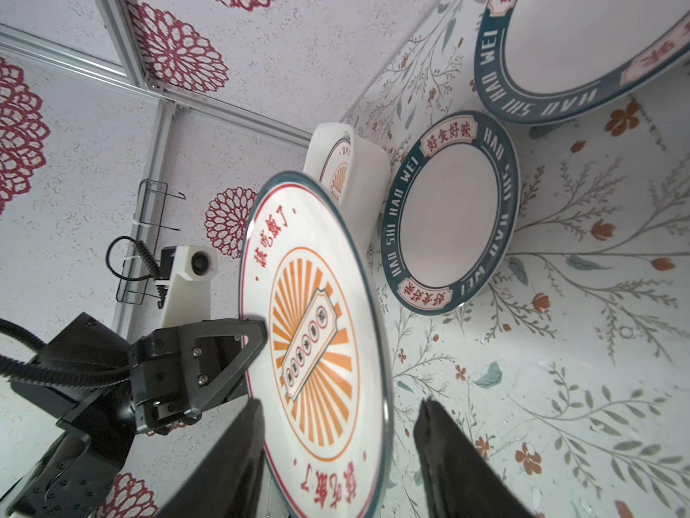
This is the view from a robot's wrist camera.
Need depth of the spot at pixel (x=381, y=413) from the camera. Somewhere near 4.1 in.
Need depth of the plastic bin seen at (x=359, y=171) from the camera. Somewhere near 14.1 in.
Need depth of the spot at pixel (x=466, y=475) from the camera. Somewhere near 2.5 in.
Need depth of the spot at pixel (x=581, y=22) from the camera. Somewhere near 7.3 in.
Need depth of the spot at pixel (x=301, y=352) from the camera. Somewhere near 6.8 in.
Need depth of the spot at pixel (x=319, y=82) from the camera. Somewhere near 22.7 in.
